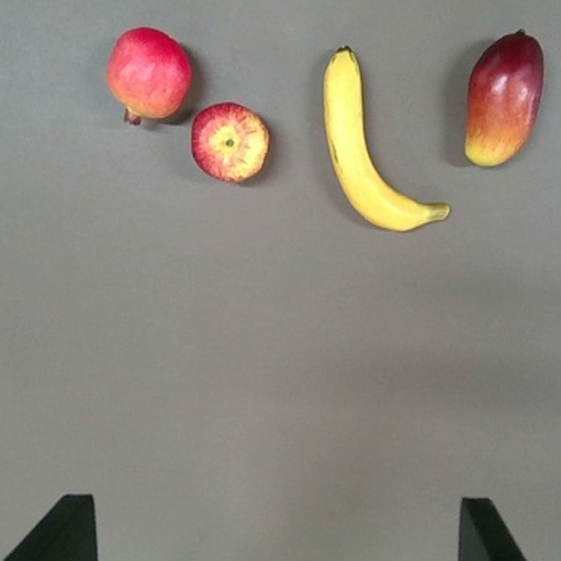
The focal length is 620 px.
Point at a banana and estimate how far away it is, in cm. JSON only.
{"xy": [383, 206], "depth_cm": 60.0}
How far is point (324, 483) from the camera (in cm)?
69.8
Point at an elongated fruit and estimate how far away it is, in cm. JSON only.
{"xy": [507, 78], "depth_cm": 55.3}
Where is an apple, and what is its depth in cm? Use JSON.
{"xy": [227, 131], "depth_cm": 56.0}
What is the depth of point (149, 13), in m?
0.599
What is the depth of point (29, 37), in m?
0.604
